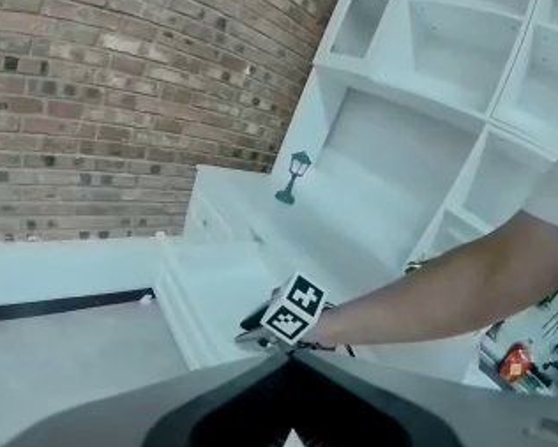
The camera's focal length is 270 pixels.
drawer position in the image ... (196, 301)
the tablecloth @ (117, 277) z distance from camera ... Not in view
